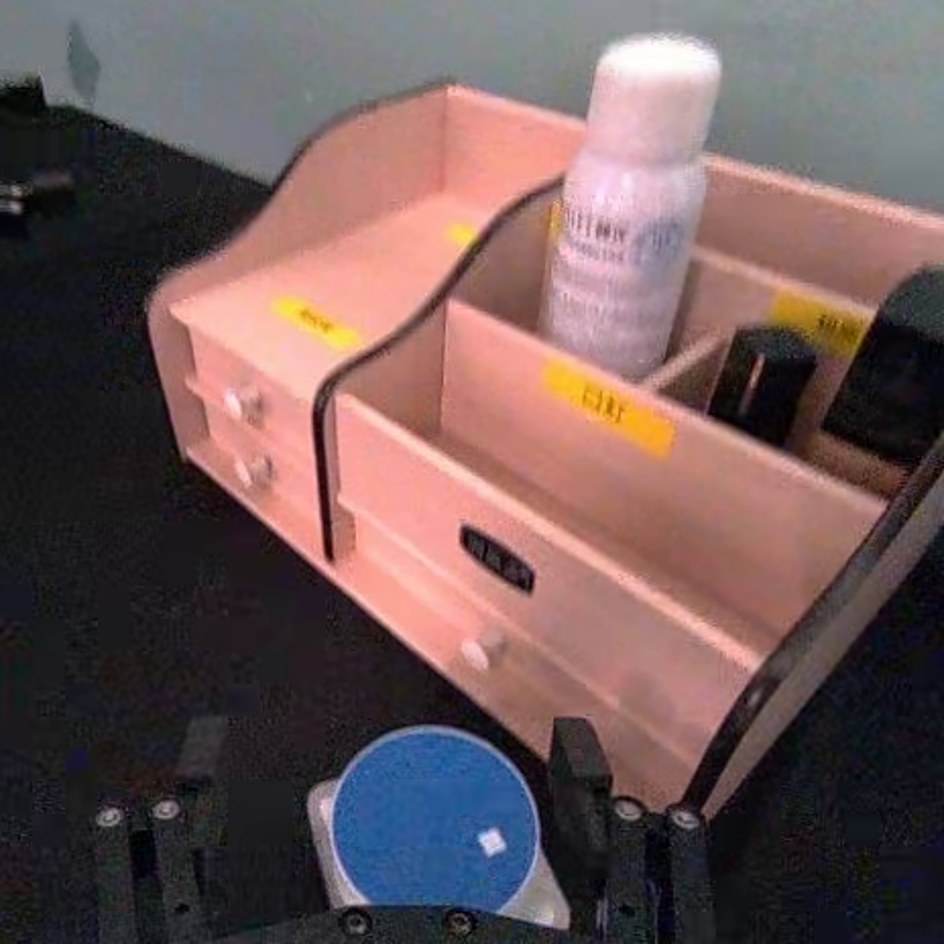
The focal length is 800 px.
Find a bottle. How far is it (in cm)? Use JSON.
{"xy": [631, 200], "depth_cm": 24.2}
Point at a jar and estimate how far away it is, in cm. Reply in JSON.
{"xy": [434, 818], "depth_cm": 19.4}
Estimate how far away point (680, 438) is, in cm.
24.7
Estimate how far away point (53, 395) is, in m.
0.448
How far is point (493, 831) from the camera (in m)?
0.191
